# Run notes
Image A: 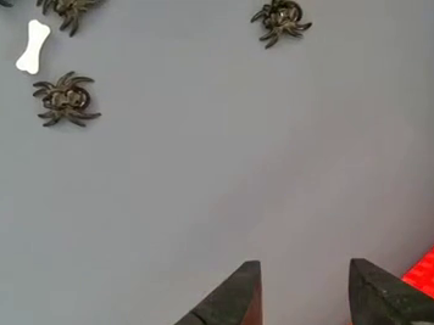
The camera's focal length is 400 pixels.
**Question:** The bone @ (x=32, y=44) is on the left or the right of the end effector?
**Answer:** left

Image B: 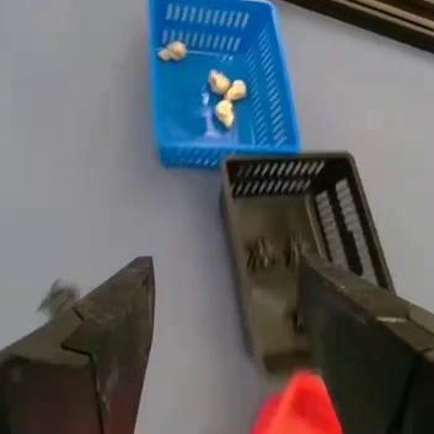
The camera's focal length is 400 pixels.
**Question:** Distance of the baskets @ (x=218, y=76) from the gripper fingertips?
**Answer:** 30.6 cm

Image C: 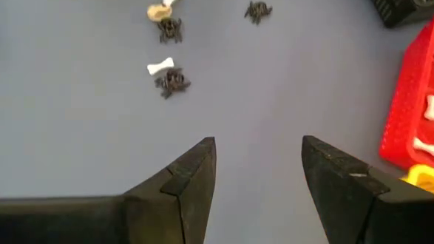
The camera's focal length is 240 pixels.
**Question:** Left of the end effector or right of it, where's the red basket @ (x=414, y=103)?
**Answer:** right

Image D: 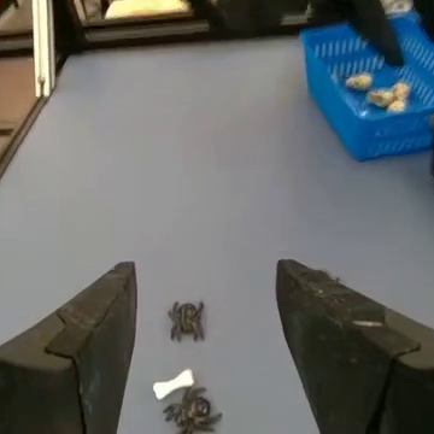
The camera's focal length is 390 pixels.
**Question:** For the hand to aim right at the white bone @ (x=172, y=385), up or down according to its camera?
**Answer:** down

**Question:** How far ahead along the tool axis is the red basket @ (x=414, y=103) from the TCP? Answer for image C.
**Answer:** 7.4 cm

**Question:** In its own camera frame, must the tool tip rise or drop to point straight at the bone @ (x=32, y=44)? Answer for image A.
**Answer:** up

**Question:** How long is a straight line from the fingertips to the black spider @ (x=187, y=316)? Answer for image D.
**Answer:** 17.3 cm

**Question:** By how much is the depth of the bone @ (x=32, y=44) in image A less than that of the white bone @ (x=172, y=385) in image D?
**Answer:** 5.0 cm

